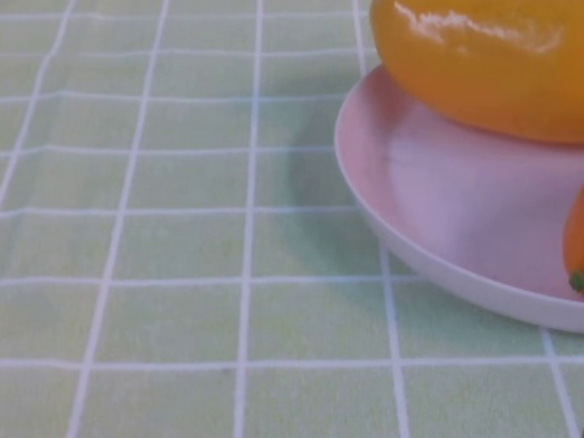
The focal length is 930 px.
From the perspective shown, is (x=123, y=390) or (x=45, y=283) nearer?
(x=123, y=390)

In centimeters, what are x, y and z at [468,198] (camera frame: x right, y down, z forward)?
(6.6, -0.8, 35.3)

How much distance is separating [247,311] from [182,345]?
2.5 centimetres

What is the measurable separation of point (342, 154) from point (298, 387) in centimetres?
10.1

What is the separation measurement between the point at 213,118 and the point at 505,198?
13.1 centimetres

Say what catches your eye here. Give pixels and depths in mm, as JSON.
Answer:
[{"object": "pink plate", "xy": [457, 213], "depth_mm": 345}]

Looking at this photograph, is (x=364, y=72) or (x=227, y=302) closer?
(x=227, y=302)

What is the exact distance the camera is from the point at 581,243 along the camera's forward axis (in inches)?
11.24

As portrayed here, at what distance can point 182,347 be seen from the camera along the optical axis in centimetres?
29.7

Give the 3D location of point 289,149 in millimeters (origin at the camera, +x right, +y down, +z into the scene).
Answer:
(-1, -28, 385)

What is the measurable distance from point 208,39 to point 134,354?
0.703 feet

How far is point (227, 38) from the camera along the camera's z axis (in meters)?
0.47

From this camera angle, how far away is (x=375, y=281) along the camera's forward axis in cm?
31.9

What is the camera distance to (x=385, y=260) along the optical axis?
327 mm

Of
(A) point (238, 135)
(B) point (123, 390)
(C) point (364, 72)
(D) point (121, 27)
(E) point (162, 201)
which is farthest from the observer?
(D) point (121, 27)

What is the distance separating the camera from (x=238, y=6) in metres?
0.49

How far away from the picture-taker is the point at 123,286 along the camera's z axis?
32.1cm

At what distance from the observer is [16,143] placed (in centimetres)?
39.5
